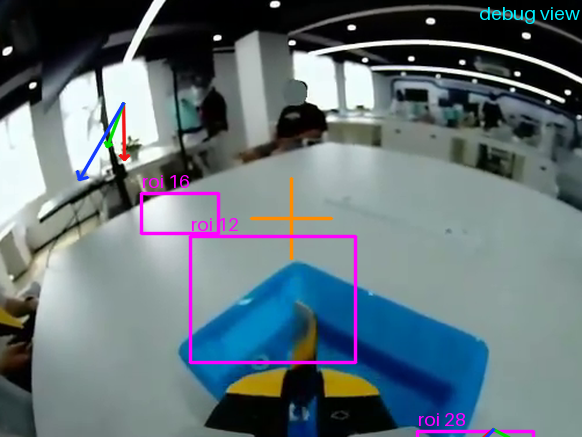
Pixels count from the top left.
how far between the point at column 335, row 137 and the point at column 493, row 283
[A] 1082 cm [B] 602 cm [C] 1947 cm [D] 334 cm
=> D
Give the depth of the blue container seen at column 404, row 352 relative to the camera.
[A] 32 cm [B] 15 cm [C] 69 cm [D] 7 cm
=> B
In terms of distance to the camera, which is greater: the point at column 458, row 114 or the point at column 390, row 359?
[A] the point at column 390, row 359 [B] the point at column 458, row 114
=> B
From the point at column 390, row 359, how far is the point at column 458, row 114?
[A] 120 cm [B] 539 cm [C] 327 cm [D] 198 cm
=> B
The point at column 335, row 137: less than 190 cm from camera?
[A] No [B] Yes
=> A
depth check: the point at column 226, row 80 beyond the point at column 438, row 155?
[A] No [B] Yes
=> B
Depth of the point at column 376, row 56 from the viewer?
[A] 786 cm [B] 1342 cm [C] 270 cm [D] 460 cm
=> D
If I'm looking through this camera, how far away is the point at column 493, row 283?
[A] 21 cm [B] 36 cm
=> A
